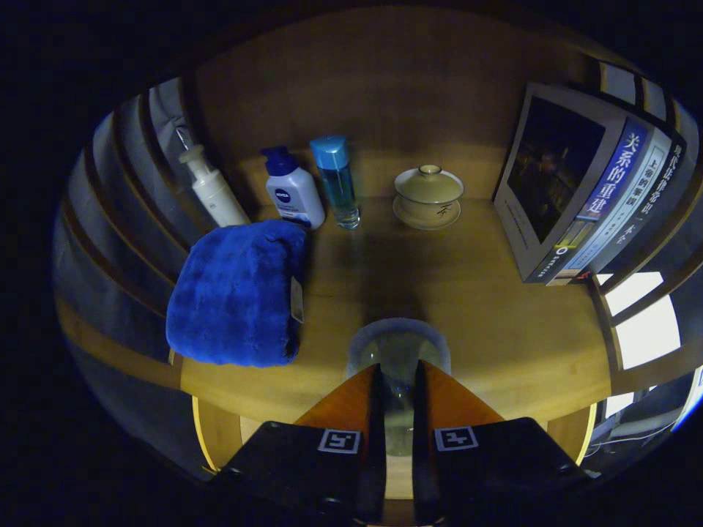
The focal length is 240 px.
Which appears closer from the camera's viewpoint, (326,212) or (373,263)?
(373,263)

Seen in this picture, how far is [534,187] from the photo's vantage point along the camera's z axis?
204 mm

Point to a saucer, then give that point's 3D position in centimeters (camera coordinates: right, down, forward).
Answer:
(428, 225), at (10.0, -5.9, 30.4)

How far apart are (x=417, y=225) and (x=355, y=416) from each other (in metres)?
0.28

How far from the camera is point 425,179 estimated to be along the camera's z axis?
0.27 meters

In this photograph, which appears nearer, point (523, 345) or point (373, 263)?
point (523, 345)

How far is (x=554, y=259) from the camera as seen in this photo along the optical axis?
0.19 metres

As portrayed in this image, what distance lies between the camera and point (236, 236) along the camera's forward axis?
0.961 feet

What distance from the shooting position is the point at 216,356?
0.20 m

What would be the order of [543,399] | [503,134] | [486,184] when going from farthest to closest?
[486,184] → [503,134] → [543,399]

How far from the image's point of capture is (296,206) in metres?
0.31

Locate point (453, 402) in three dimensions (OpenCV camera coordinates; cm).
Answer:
(3.9, 6.7, 7.7)

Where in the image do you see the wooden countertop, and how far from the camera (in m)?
(495, 321), 0.221 m

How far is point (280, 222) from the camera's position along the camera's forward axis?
270mm

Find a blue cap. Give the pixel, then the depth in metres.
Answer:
(281, 162), 0.255 metres

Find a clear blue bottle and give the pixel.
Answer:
(337, 181)

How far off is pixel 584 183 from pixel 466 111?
0.613 feet

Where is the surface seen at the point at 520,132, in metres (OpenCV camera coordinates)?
(0.203, -0.204, 0.207)

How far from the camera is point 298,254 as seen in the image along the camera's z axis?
267 millimetres

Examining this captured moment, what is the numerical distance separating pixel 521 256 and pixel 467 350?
156 millimetres

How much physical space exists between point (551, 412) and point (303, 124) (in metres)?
0.51

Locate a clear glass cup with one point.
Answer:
(398,344)

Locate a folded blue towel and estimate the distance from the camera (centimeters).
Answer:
(235, 292), 22.9 centimeters
